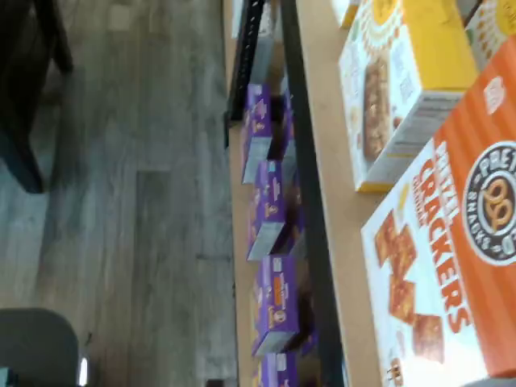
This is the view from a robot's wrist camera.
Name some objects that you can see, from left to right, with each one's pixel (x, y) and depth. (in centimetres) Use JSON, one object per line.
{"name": "black furniture", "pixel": [32, 34], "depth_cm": 121.3}
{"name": "gray chair", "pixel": [39, 346], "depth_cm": 67.9}
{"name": "purple snack box", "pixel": [258, 135], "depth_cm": 99.0}
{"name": "purple snack box", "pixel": [268, 216], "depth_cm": 91.5}
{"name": "purple snack box", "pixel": [274, 305], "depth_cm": 83.3}
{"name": "purple snack box", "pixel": [289, 163], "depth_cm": 103.6}
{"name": "purple snack box", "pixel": [298, 250], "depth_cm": 105.6}
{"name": "yellow granola bar box", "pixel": [405, 65], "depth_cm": 33.7}
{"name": "orange cracker box", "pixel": [439, 247], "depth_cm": 27.6}
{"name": "yellow granola bar box", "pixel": [494, 21], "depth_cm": 42.4}

